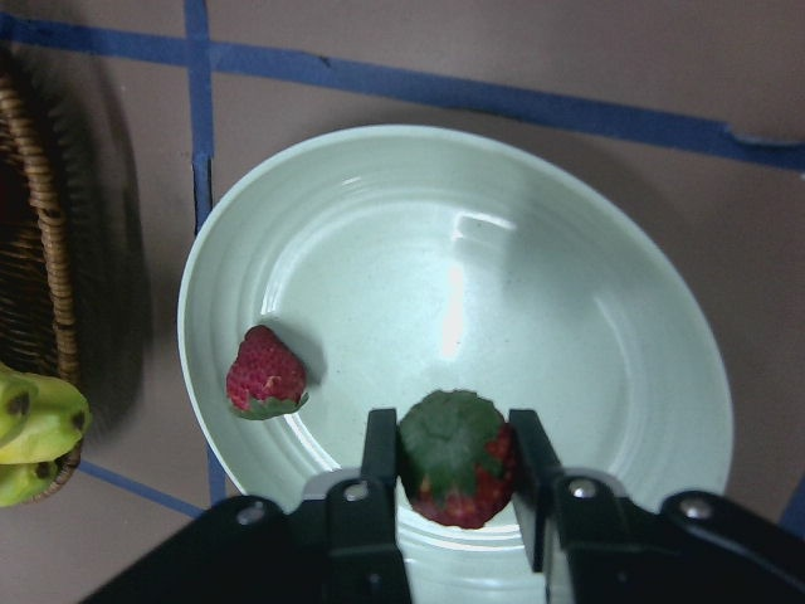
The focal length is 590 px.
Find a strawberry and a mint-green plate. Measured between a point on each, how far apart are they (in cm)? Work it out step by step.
Strawberry: at (455, 456), depth: about 12.8 cm
Mint-green plate: at (591, 315), depth: about 18.8 cm
Gap across the image: about 5.6 cm
Depth gap = 18.8 - 12.8 = 6.0 cm
Straight-line distance = sqrt(gap across the image^2 + depth gap^2) = sqrt(5.6^2 + 6.0^2) = 8.2 cm
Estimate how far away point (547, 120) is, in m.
0.177
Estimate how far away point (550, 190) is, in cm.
16.7
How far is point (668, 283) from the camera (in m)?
0.163
